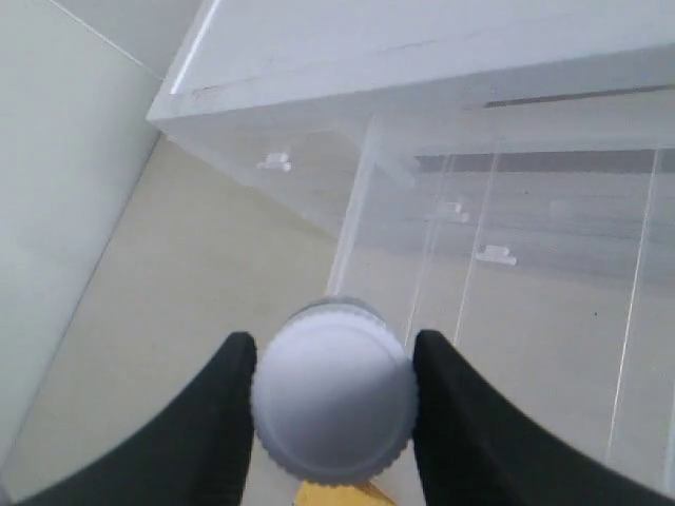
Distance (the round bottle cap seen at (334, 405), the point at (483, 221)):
25.8 cm
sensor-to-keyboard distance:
not visible
